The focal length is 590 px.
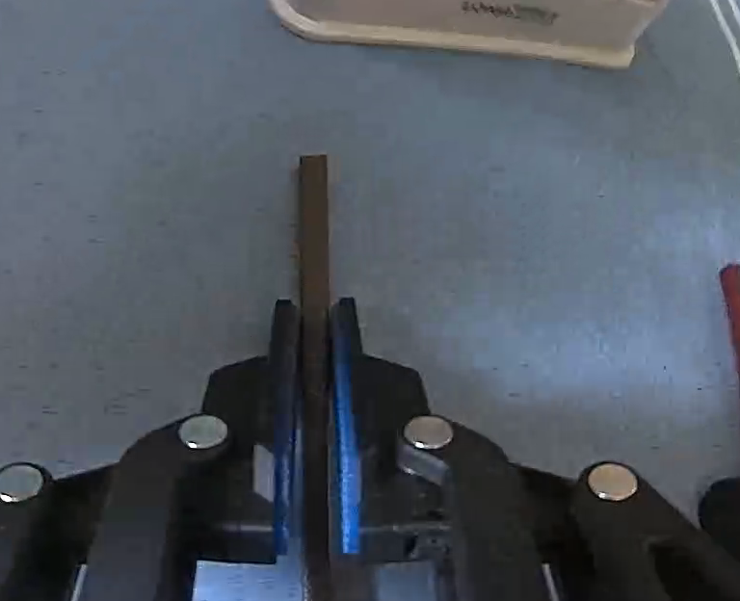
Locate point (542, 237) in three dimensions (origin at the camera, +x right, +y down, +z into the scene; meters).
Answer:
(0.047, -0.016, 0.157)

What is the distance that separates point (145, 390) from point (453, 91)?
12.0cm

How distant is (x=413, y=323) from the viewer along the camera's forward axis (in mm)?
141

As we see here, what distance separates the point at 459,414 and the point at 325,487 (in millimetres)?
35

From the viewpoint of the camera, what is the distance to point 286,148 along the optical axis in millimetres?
146

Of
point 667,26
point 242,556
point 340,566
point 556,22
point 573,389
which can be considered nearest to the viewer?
point 242,556

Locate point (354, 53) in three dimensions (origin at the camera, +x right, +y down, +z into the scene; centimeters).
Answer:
(-0.4, -7.2, 16.3)

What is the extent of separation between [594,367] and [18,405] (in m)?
0.136

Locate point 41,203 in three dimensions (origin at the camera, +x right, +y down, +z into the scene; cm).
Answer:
(-7.5, -2.0, 12.0)

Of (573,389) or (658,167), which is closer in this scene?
(573,389)

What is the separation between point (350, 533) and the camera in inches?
3.09

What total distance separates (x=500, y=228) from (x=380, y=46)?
0.067 m

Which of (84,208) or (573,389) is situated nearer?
(84,208)

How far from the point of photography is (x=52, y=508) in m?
0.069

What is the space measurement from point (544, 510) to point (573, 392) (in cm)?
6.9

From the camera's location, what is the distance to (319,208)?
14.2 cm

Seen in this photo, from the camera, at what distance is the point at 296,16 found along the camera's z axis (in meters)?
0.159

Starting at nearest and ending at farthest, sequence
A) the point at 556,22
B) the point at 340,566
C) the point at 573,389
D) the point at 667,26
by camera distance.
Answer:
the point at 340,566, the point at 573,389, the point at 556,22, the point at 667,26

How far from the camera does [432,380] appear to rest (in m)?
0.137

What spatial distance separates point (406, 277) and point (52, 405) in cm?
8.6

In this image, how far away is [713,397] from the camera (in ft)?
0.504

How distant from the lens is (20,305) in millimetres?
113

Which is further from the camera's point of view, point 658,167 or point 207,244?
point 658,167
